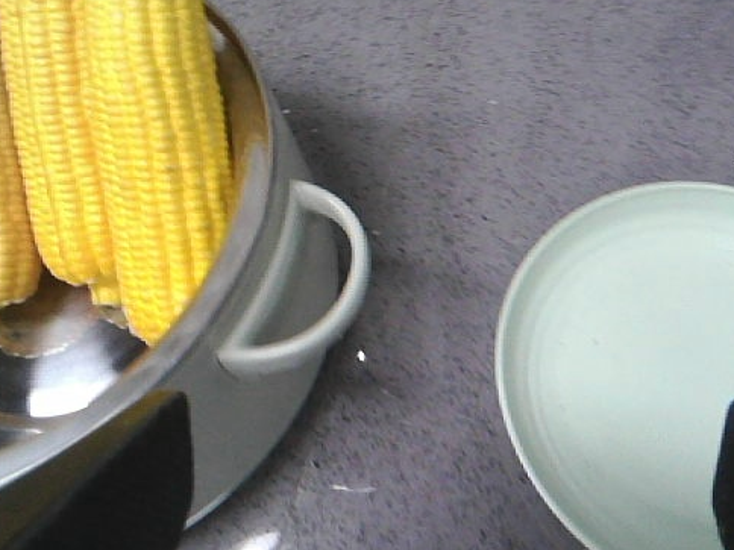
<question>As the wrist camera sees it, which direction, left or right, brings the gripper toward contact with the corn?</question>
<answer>left</answer>
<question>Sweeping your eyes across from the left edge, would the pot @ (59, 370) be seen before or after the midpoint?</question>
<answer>before</answer>
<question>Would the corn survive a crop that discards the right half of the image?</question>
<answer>yes</answer>
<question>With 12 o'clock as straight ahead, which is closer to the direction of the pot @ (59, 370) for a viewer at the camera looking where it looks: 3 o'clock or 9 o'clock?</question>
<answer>9 o'clock</answer>
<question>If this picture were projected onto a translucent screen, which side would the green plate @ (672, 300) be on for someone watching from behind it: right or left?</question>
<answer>left</answer>
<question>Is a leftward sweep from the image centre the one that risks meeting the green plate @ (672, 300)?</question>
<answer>no</answer>
